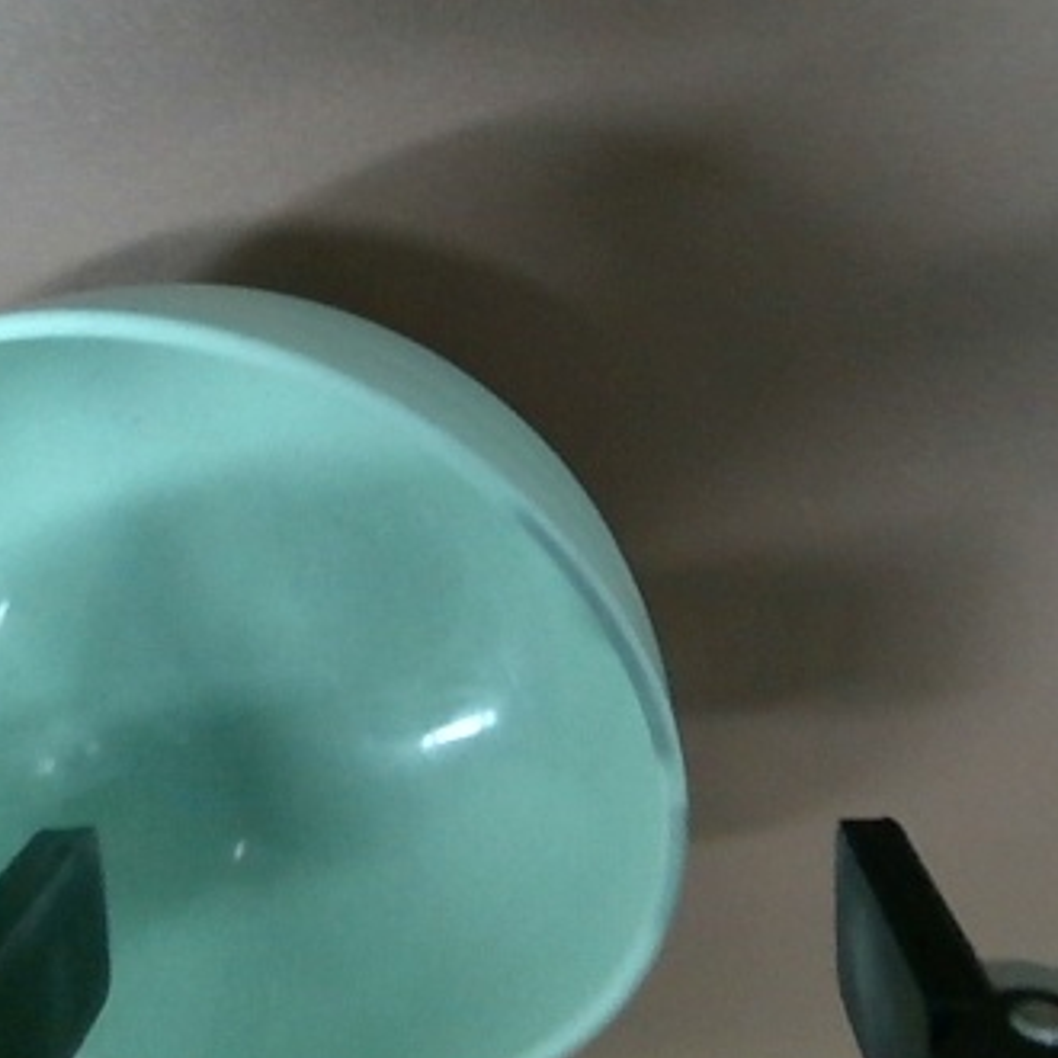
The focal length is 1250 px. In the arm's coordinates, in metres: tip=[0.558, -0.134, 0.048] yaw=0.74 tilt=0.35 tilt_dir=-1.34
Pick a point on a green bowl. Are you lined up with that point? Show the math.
Green bowl: at (197, 671)
Where the gripper would land: (529, 654)
Error right in the picture ≈ -0.061 m
Error up in the picture ≈ -0.013 m
Picture right, in the arm's axes = (cos(yaw), sin(yaw)) = (cos(0.74), sin(0.74)) = (0.738, 0.674)
Picture up, in the arm's axes = (-sin(yaw), cos(yaw)) = (-0.674, 0.738)
Move = error right × picture right + error up × picture up = -0.061 × (0.738, 0.674) + (-0.013) × (-0.674, 0.738) = (-0.036, -0.051) m
Target = tip + move = (0.558, -0.134) + (-0.036, -0.051) = (0.522, -0.185) m
Length of the move = √((-0.036)² + (-0.051)²) = 0.062 m
Lined up (within 0.02 m)? 0.062 ≥ 0.02, so no
